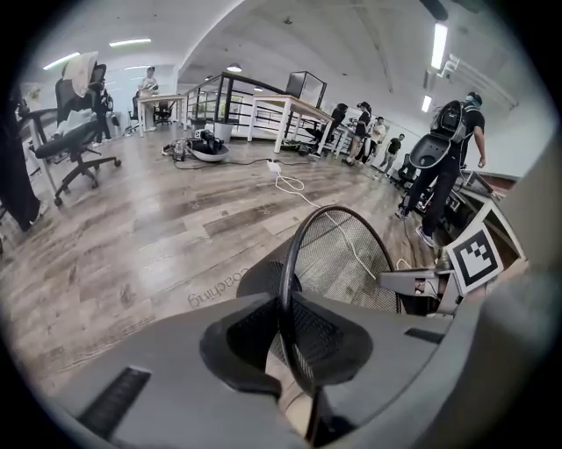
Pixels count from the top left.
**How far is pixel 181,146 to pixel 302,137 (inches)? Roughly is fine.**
~115 inches

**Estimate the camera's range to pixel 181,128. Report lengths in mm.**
~2256 millimeters

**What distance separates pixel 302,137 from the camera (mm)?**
~2985 millimeters

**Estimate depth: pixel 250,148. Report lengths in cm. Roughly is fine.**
~161 centimeters

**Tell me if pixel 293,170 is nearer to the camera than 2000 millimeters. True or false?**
true

